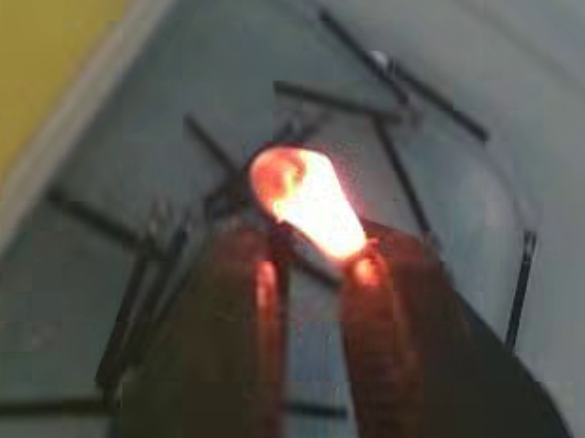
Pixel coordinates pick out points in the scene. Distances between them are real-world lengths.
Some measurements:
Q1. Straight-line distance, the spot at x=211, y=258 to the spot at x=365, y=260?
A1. Roughly 1.8 centimeters.

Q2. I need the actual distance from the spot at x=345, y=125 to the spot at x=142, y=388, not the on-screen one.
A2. Somewhere around 14.0 centimeters.

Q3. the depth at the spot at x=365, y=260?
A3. It's about 8.7 centimeters away.

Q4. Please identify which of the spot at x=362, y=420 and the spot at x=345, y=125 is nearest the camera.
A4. I'd say the spot at x=362, y=420.

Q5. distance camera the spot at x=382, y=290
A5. Around 8.1 centimeters.

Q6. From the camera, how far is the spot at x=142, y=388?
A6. 7.2 centimeters.

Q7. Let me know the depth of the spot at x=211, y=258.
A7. Close to 8.8 centimeters.

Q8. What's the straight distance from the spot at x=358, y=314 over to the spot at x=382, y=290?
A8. Looks like 0.6 centimeters.

